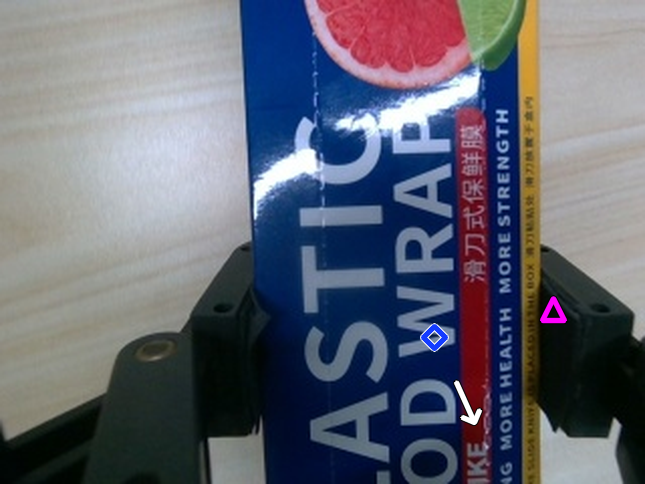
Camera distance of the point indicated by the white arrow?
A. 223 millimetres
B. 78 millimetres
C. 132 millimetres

B

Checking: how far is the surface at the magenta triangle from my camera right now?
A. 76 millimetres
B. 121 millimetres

A

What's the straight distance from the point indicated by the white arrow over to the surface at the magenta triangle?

25 millimetres.

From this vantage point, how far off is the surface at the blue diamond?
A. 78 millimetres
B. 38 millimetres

A

